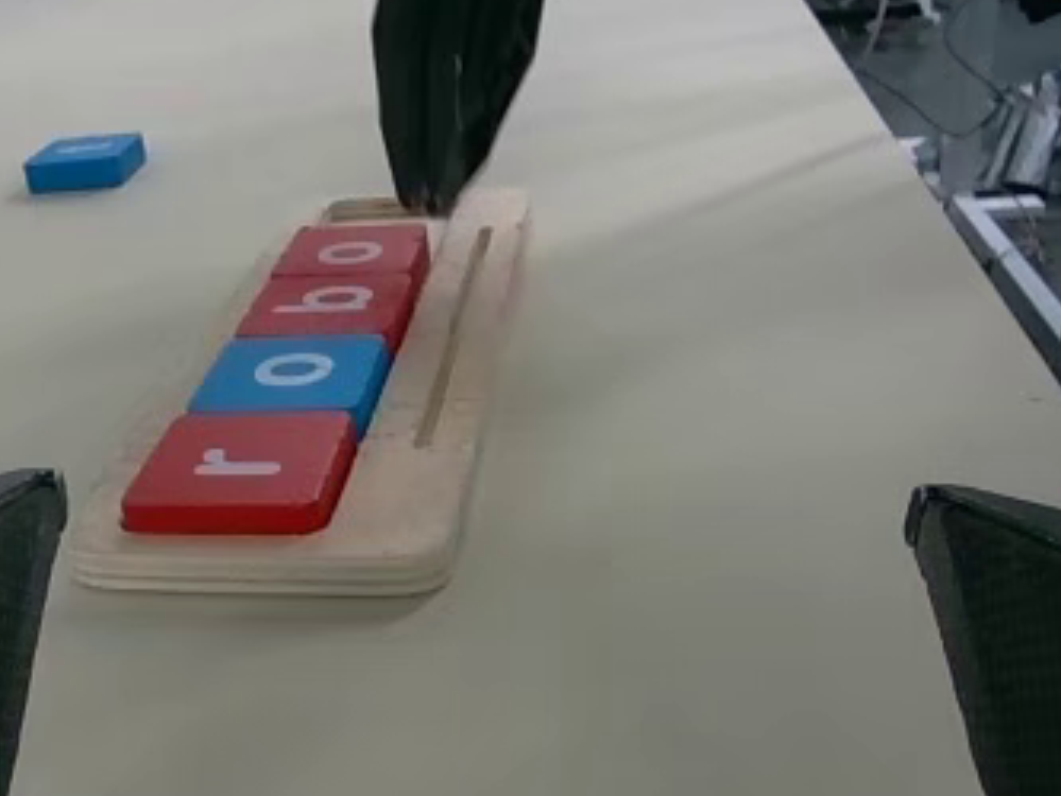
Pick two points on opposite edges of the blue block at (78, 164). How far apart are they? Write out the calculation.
Actual span ≈ 3.6 cm
Edge pixels: (23, 169), (144, 159)
Span in the image = √((144 - 23)² + (169 - 159)²) = 121 px
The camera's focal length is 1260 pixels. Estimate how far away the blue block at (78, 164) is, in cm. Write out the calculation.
Depth = focal length · actual span / span in the image = 1260 · 3.6 / 121 = 37.5 cm
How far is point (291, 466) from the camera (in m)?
0.192
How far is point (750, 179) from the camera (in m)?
0.315
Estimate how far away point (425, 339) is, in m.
0.238
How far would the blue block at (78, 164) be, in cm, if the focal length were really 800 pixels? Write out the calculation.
Depth = focal length · actual span / span in the image = 800 · 3.6 / 121 = 23.8 cm
